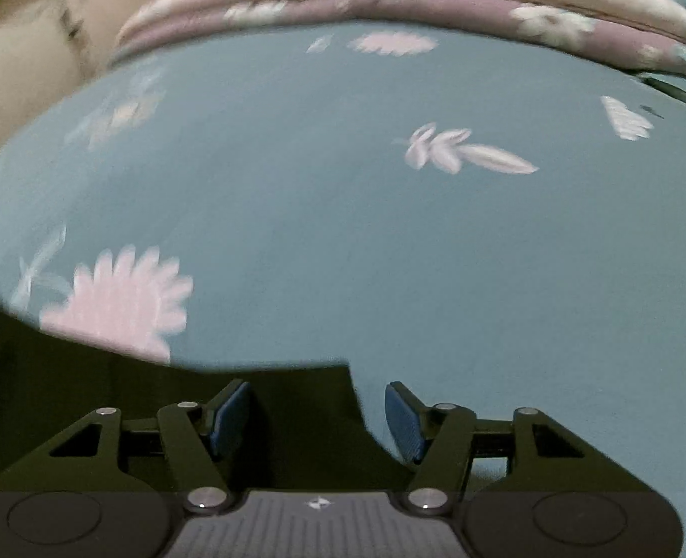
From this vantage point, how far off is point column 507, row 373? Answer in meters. about 0.168 m
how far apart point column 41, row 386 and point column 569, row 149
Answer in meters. about 0.458 m
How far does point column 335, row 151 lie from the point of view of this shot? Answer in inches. about 12.5 in
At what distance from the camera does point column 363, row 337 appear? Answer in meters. about 0.193 m
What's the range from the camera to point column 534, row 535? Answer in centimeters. about 4.3 cm
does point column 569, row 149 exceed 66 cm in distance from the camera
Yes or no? no
